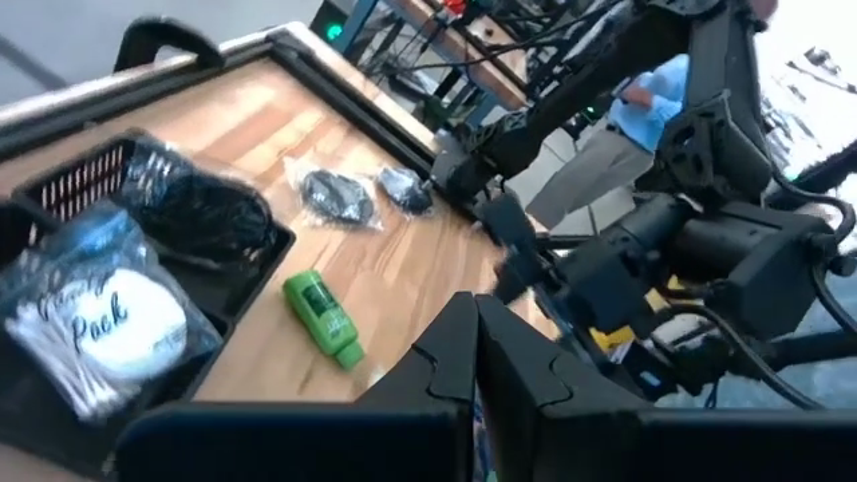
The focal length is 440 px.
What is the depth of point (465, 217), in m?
0.75
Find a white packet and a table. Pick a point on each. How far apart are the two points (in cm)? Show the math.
White packet: pixel (99, 322), depth ~ 26.2 cm
Table: pixel (388, 275), depth ~ 53.3 cm
Gap across the image ~ 15.1 cm
Depth gap = 53.3 - 26.2 = 27.1 cm
Distance = sqrt(gap across the image**2 + depth gap**2) = sqrt(15.1**2 + 27.1**2) = 31.0 cm
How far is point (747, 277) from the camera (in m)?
0.26
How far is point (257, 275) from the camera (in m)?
0.37
